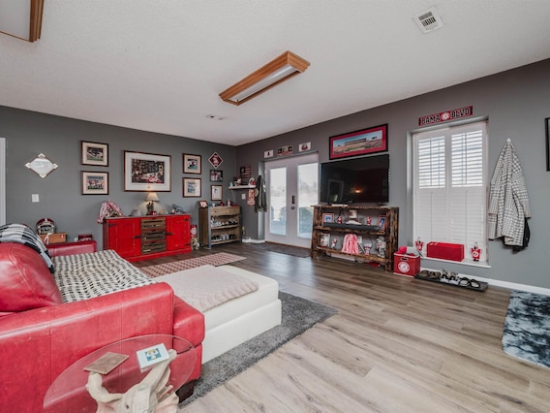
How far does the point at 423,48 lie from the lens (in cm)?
267

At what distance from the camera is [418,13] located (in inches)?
85.2

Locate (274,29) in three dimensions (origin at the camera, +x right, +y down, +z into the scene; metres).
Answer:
(-0.01, -1.61, 2.30)

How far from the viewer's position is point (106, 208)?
4831mm

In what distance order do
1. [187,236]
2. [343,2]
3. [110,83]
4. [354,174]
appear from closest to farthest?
[343,2] → [110,83] → [354,174] → [187,236]

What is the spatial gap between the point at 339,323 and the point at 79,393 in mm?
1976

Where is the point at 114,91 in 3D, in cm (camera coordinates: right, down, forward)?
(-227, -162, 352)

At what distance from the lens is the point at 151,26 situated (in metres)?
2.25

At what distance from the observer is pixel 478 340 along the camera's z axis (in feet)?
6.75

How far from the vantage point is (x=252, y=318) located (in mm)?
2015

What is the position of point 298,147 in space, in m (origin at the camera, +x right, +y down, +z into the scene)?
(0.53, -1.31, 5.65)

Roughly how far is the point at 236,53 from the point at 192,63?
1.85ft

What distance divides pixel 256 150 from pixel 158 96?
127 inches

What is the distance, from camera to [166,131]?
5606 mm

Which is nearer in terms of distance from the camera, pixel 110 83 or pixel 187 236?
pixel 110 83

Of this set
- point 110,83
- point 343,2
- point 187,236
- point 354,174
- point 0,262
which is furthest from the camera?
point 187,236

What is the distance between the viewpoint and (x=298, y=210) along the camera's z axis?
601cm

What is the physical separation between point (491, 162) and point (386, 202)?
140cm

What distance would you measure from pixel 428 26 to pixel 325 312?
112 inches

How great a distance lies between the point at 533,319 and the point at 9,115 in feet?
24.2

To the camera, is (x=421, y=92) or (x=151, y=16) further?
(x=421, y=92)

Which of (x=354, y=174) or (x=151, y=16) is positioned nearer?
(x=151, y=16)

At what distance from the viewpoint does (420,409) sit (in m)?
1.40
